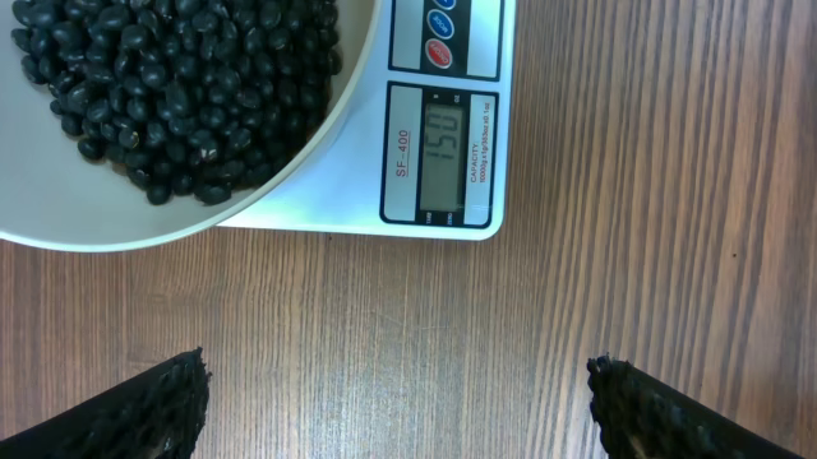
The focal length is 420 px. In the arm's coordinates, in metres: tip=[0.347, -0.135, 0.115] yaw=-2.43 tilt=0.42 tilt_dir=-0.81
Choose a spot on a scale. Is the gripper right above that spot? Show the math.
Scale: at (404, 180)
Spot straight below the gripper: (411, 286)
Gap right in the picture ≈ -0.004 m
Gap up in the picture ≈ 0.054 m
Picture right, in the arm's axes = (cos(yaw), sin(yaw)) = (cos(-2.43), sin(-2.43)) = (-0.757, -0.653)
Picture up, in the arm's axes = (-sin(yaw), cos(yaw)) = (0.653, -0.757)
Move = gap right × picture right + gap up × picture up = -0.004 × (-0.757, -0.653) + 0.054 × (0.653, -0.757) = (0.038, -0.038) m
Target = tip + move = (0.347, -0.135) + (0.038, -0.038) = (0.385, -0.173) m
Length of the move = √(0.038² + (-0.038)²) = 0.054 m
Lined up (within 0.02 m)? 0.054 ≥ 0.02, so no
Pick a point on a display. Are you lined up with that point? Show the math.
Display: at (441, 190)
Spot straight below the gripper: (411, 286)
Gap right in the picture ≈ 0.014 m
Gap up in the picture ≈ 0.050 m
Picture right, in the arm's axes = (cos(yaw), sin(yaw)) = (cos(-2.43), sin(-2.43)) = (-0.757, -0.653)
Picture up, in the arm's axes = (-sin(yaw), cos(yaw)) = (0.653, -0.757)
Move = gap right × picture right + gap up × picture up = 0.014 × (-0.757, -0.653) + 0.050 × (0.653, -0.757) = (0.022, -0.047) m
Target = tip + move = (0.347, -0.135) + (0.022, -0.047) = (0.369, -0.182) m
Length of the move = √(0.022² + (-0.047)²) = 0.052 m
Lined up (within 0.02 m)? 0.052 ≥ 0.02, so no
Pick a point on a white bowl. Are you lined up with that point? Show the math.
White bowl: at (74, 209)
Spot straight below the gripper: (411, 286)
Gap right in the picture ≈ -0.118 m
Gap up in the picture ≈ 0.037 m
Picture right, in the arm's axes = (cos(yaw), sin(yaw)) = (cos(-2.43), sin(-2.43)) = (-0.757, -0.653)
Picture up, in the arm's axes = (-sin(yaw), cos(yaw)) = (0.653, -0.757)
Move = gap right × picture right + gap up × picture up = -0.118 × (-0.757, -0.653) + 0.037 × (0.653, -0.757) = (0.113, 0.049) m
Target = tip + move = (0.347, -0.135) + (0.113, 0.049) = (0.460, -0.086) m
Length of the move = √(0.113² + 0.049²) = 0.123 m
Lined up (within 0.02 m)? 0.123 ≥ 0.02, so no
